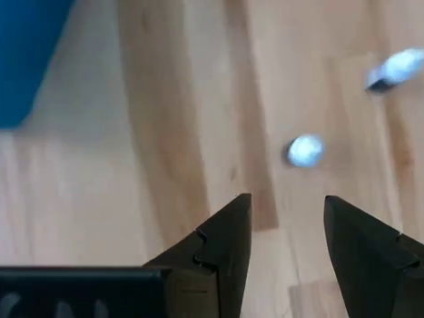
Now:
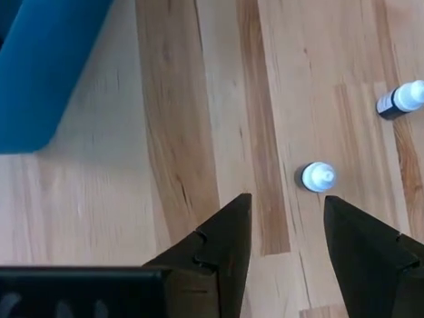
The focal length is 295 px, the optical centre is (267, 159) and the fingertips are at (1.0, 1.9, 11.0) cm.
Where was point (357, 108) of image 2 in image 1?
[346, 81]
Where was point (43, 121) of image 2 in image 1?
[16, 95]
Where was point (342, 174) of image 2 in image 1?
[329, 148]
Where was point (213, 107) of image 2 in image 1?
[197, 79]
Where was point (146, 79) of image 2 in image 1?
[125, 51]
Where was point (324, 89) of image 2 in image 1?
[313, 61]
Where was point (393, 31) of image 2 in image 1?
[384, 1]
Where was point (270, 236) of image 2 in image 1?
[259, 214]
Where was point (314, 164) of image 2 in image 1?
[301, 138]
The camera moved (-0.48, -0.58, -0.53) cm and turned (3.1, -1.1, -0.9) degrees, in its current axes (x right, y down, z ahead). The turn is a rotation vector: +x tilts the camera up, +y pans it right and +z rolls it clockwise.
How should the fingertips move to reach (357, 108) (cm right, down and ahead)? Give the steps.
Match in image 1: (346, 81)
Lens distortion: small
Corrected for the turn = (346, 81) rotated by (-3.1, 1.1, 0.9) degrees = (352, 99)
Disparity in y = 99 − 108 = -9 px, too small to triangulate
Estimated depth ≈ 21.5 cm
Right of the camera = (x − centre x) × depth ÷ focal length = (357 − 267) × 21.5 ÷ 295 = 6.6 cm
Down from the camera = (y − centre y) × depth ÷ focal length = (108 − 159) × 21.5 ÷ 295 = -3.7 cm
Offset = (right, down, depth) − fingertips = (6.6, -3.7, 21.5) − (1.0, 1.9, 11.0) = (5.6, -5.6, 10.5) cm
Between the fingers? no
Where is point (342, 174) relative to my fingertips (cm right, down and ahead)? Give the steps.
Match in image 1: (329, 148)
Lens distortion: small
Corrected for the turn = (329, 148) rotated by (-3.1, 1.1, 0.9) degrees = (335, 165)
Disparity in y = 165 − 174 = -9 px, too small to triangulate
Estimated depth ≈ 20.8 cm
Right of the camera = (x − centre x) × depth ÷ focal length = (342 − 267) × 20.8 ÷ 295 = 5.3 cm
Down from the camera = (y − centre y) × depth ÷ focal length = (174 − 159) × 20.8 ÷ 295 = 1.1 cm
Offset = (right, down, depth) − fingertips = (5.3, 1.1, 20.8) − (1.0, 1.9, 11.0) = (4.3, -0.8, 9.8) cm
Between the fingers? no
